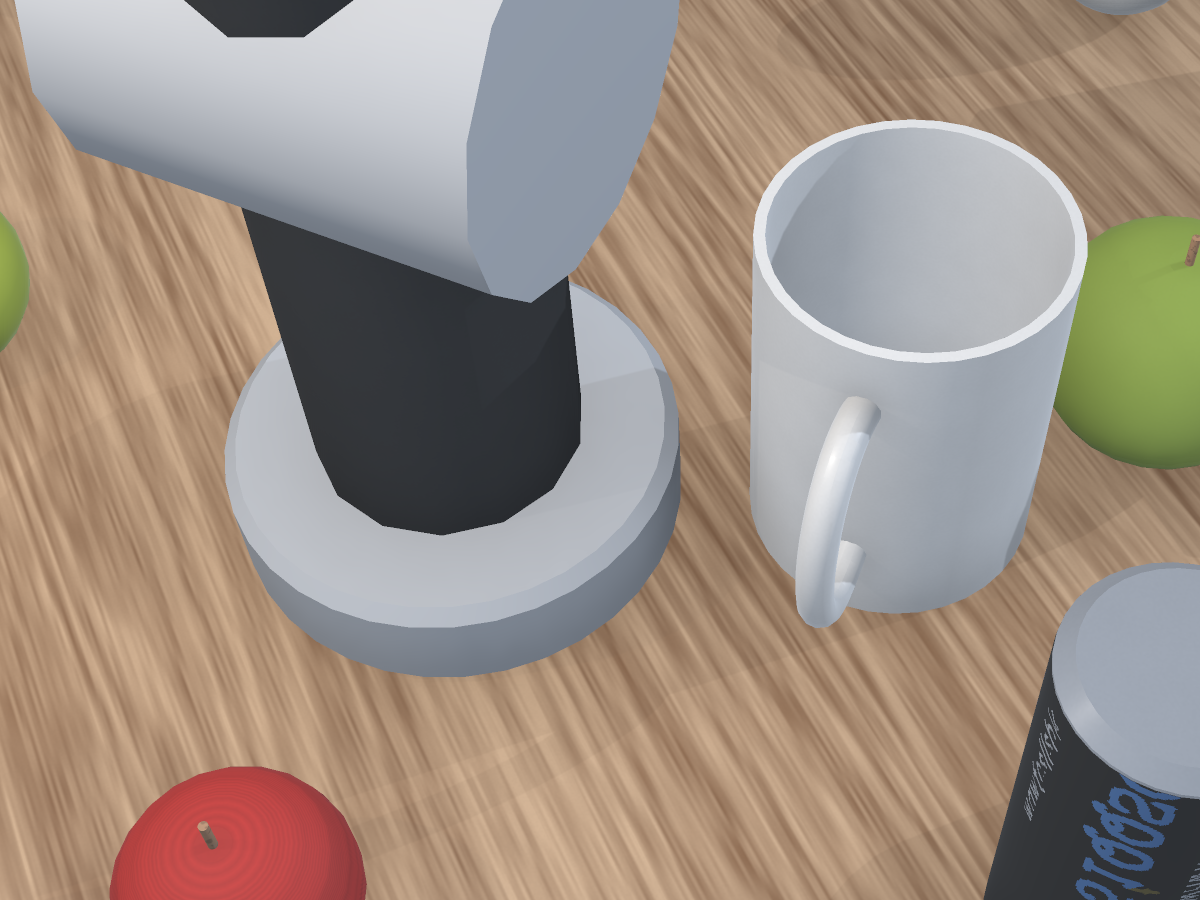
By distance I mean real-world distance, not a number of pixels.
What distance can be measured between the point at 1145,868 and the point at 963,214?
0.20 metres

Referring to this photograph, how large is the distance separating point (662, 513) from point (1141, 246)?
154 millimetres

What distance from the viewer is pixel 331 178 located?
373 millimetres

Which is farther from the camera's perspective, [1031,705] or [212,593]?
[212,593]

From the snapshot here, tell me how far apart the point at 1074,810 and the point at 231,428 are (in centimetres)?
27.4

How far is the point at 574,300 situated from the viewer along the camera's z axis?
0.56m

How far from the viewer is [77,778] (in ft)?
1.67

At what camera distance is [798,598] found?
46.5cm

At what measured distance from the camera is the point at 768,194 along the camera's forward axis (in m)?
0.47

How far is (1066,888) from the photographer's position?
1.305 ft

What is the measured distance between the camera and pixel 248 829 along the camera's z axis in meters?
0.43

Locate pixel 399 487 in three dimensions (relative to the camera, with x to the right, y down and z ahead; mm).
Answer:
(-54, 10, 492)

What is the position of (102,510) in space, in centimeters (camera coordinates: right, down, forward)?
(-15.3, 1.9, 56.2)

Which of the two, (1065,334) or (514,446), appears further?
(514,446)

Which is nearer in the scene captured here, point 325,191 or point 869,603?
point 325,191

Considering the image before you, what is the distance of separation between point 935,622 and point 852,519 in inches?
2.02

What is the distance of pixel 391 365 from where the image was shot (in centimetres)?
44.8
